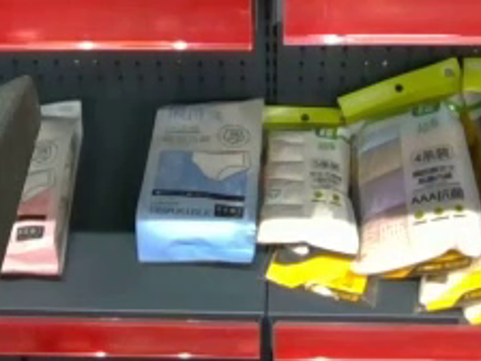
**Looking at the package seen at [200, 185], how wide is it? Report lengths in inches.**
4.5 inches

